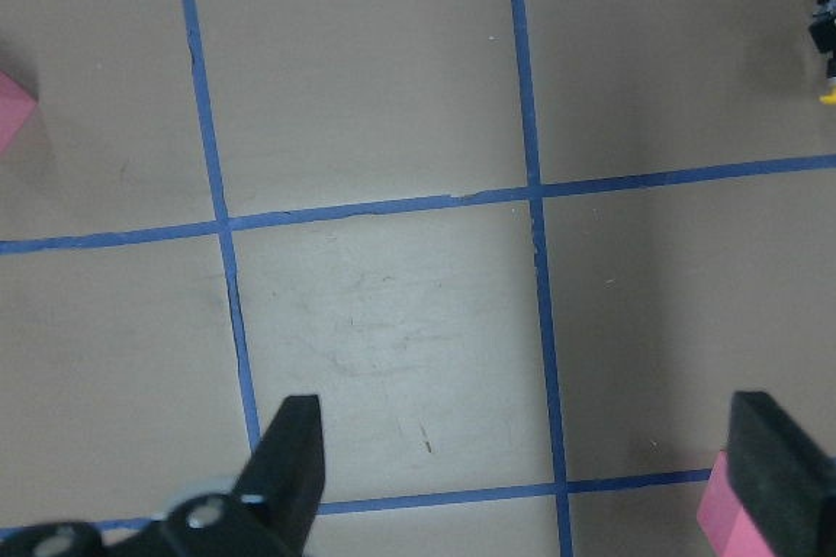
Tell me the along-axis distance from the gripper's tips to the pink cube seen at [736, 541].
The forward offset of the pink cube seen at [736, 541] from the gripper's fingertips along the approach axis is 283 mm.

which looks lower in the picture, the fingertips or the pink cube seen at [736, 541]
In the picture, the pink cube seen at [736, 541] appears lower than the fingertips.

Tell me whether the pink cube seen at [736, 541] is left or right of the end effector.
The pink cube seen at [736, 541] is positioned to the gripper's right.

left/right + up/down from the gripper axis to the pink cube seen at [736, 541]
The in-plane displacement from the gripper axis to the pink cube seen at [736, 541] amounts to 167 mm to the right and 237 mm down.

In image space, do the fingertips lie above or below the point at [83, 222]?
The fingertips appear below the point at [83, 222] in the photo.

